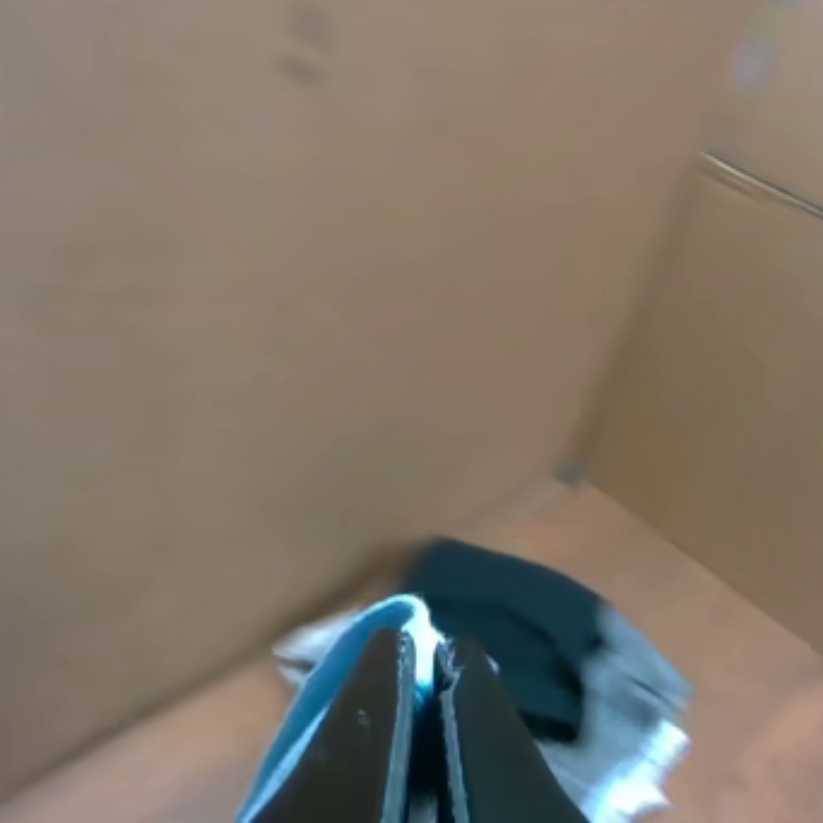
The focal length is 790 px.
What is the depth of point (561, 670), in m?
0.675
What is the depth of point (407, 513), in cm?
82.9
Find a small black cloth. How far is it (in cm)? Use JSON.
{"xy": [513, 607], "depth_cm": 71.1}
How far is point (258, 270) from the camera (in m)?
0.468
